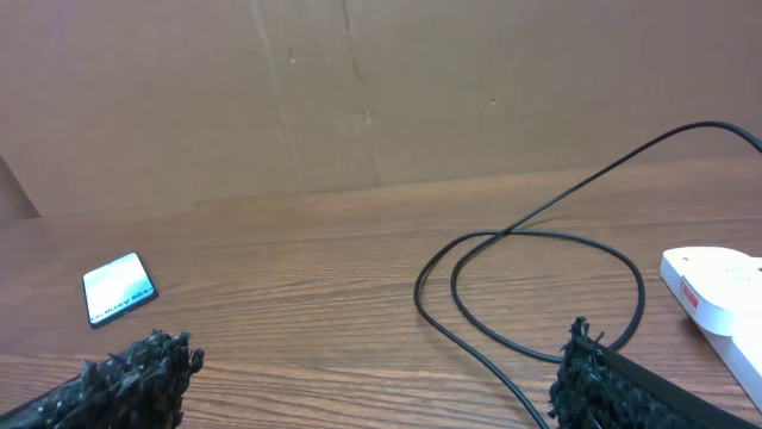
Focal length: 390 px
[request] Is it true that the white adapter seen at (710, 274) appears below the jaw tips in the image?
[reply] no
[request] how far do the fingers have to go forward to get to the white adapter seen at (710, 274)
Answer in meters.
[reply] 0.16
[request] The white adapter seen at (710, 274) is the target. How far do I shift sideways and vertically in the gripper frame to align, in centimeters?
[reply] right: 23 and down: 8
